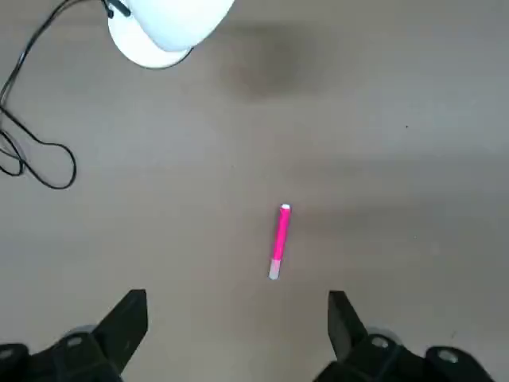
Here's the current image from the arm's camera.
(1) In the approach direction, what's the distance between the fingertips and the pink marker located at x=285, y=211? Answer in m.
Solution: 0.365
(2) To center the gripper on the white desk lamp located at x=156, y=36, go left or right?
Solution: left
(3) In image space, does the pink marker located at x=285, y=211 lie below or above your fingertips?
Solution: above
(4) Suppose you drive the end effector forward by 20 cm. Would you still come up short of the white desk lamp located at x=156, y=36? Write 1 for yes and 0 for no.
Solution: 0
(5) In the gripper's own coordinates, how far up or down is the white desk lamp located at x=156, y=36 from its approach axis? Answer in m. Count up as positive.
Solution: 0.166
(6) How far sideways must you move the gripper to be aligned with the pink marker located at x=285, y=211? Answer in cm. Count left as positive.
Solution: -5.1
